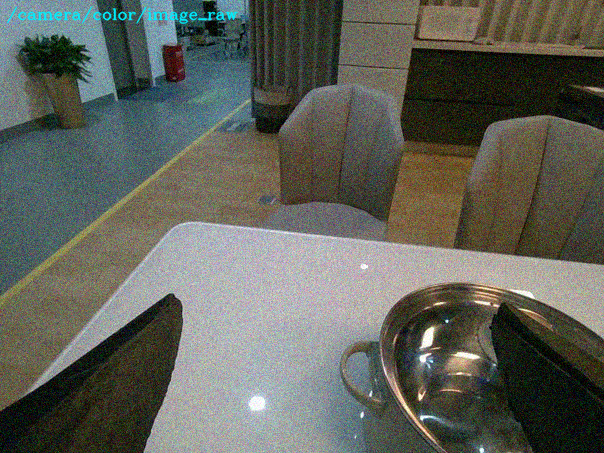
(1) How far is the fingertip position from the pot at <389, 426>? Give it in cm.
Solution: 28.3 centimetres
